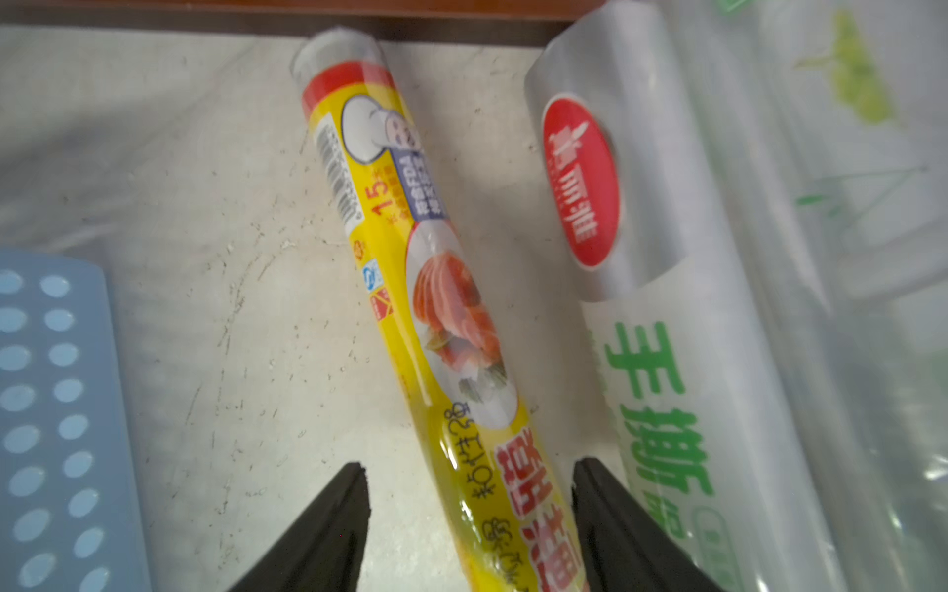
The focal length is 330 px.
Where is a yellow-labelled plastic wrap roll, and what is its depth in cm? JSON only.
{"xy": [505, 502], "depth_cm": 10.1}
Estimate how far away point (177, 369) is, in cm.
15.8
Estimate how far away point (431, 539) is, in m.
0.139
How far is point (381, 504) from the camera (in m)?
0.143
